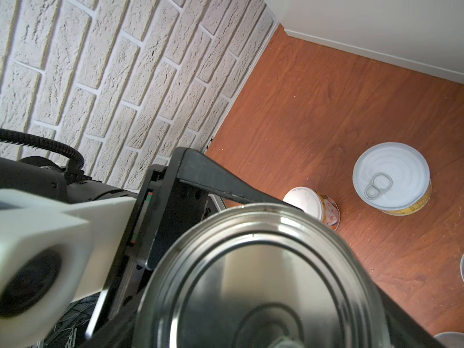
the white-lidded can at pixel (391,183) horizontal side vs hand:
right
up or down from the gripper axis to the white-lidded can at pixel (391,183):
down
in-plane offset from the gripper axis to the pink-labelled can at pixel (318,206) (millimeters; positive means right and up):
(+82, -71)
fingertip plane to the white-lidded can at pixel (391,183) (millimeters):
129
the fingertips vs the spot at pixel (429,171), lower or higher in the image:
lower
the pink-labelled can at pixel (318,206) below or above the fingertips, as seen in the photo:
above
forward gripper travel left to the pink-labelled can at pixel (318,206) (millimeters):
150
